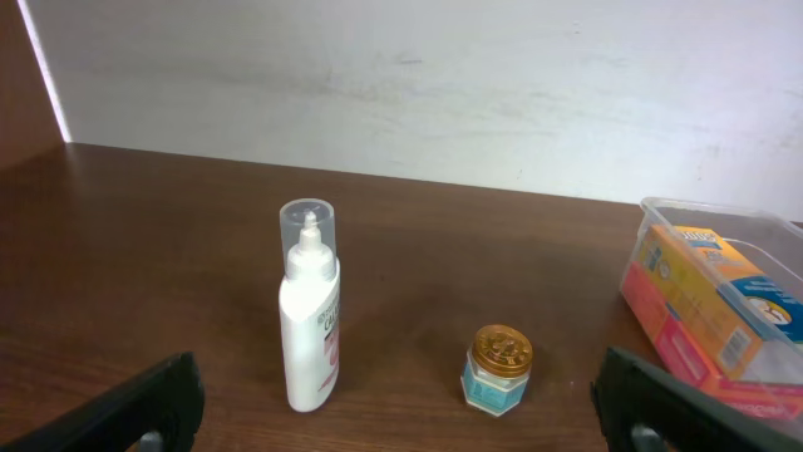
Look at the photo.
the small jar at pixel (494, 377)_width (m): 0.041
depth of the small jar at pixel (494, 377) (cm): 26.7
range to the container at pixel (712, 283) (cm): 30.1
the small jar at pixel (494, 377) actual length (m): 0.061
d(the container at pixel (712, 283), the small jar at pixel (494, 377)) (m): 0.183
